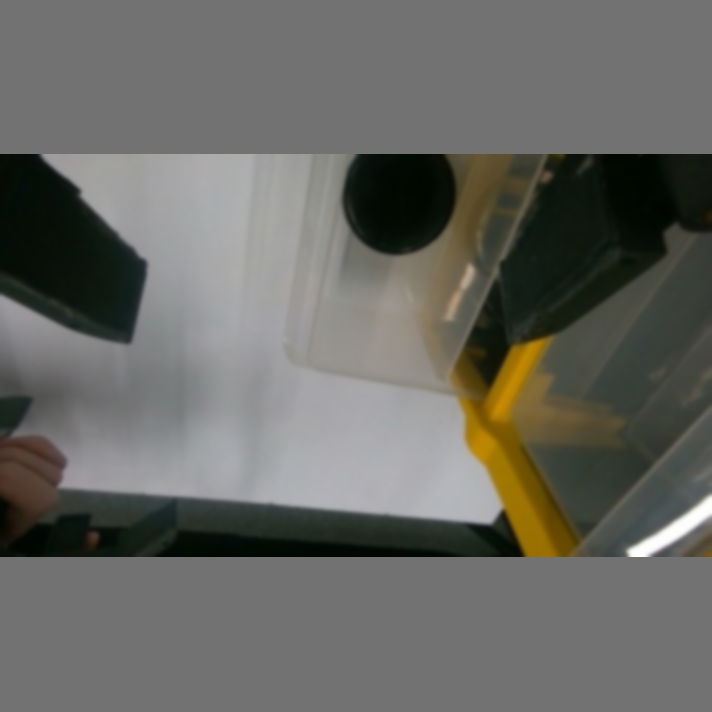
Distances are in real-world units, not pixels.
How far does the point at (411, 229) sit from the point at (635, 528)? 164 millimetres
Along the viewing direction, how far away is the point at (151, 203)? 222 millimetres
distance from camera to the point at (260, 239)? 237 millimetres
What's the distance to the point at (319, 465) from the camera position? 350 millimetres
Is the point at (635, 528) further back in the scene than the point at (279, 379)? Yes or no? no
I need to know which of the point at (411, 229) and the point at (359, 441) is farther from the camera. the point at (359, 441)
